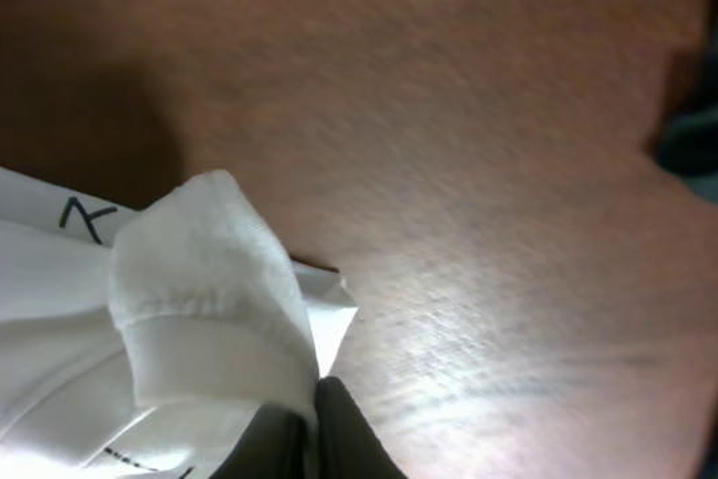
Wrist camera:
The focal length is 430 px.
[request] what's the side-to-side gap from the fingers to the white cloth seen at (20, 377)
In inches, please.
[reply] 3.6 in left.
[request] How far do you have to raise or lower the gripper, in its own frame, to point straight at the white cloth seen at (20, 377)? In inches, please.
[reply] 1.0 in down.
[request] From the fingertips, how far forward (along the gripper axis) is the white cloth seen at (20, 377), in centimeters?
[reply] Around 3.3 cm.
